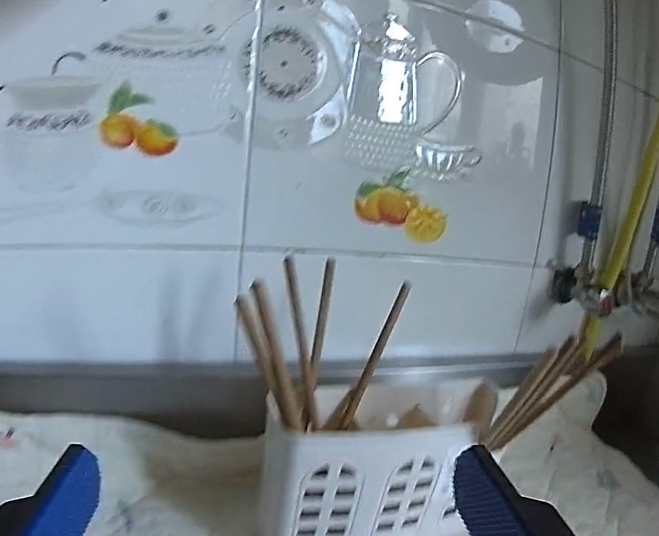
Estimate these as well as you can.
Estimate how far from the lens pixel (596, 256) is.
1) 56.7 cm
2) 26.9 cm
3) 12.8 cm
1) 56.7 cm
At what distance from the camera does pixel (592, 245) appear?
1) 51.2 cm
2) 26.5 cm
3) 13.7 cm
1) 51.2 cm
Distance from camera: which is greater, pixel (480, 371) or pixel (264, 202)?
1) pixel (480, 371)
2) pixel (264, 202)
1) pixel (480, 371)
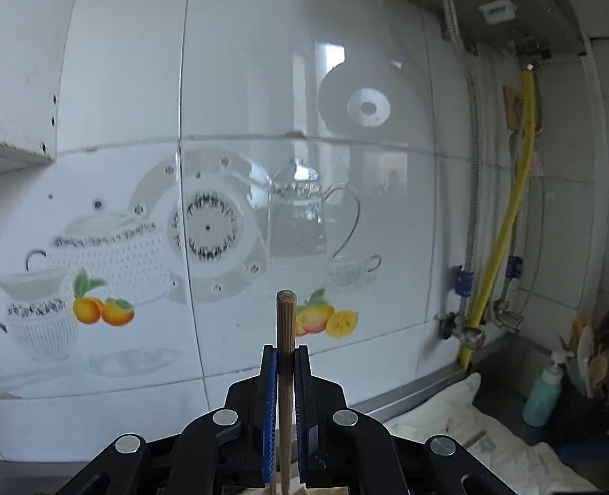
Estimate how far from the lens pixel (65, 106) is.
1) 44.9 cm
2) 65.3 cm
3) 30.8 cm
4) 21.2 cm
4) 21.2 cm
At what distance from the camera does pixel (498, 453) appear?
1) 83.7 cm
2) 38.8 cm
2) 38.8 cm
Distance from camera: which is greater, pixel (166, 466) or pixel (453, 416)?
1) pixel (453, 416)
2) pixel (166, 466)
1) pixel (453, 416)
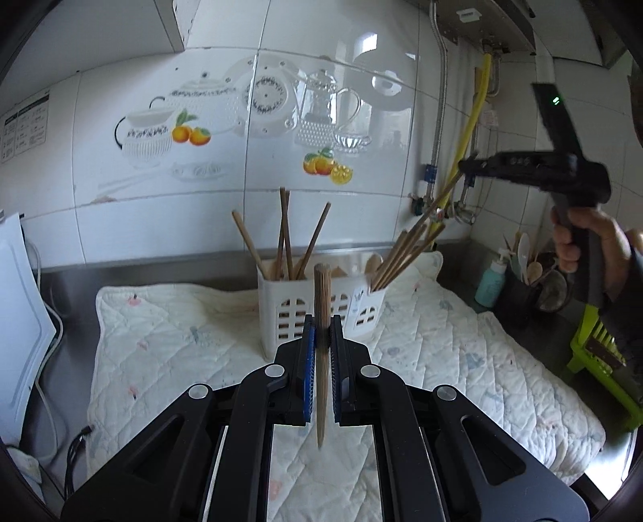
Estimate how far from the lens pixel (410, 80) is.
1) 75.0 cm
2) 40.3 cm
2) 40.3 cm
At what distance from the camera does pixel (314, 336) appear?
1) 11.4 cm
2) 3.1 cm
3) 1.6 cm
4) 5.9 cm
1) 11.4 cm
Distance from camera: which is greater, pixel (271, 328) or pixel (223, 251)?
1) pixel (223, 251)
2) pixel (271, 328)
1) pixel (223, 251)
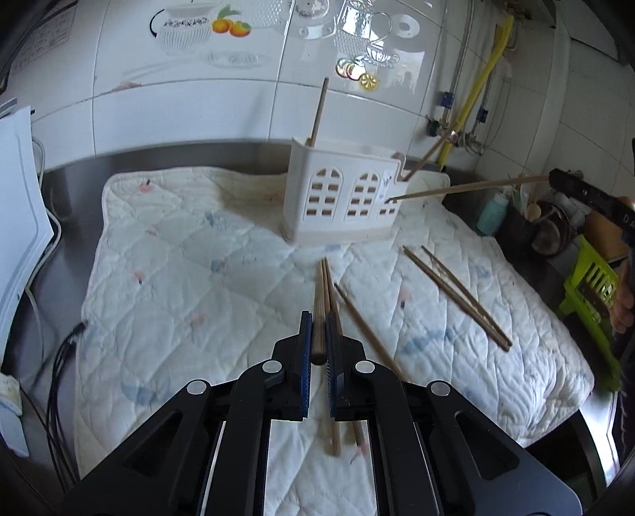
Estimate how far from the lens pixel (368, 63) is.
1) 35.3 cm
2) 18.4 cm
1) 35.3 cm
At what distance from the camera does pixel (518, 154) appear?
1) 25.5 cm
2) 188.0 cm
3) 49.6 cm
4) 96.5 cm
3) 49.6 cm
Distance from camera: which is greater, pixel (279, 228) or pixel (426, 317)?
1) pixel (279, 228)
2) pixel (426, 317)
1) pixel (279, 228)
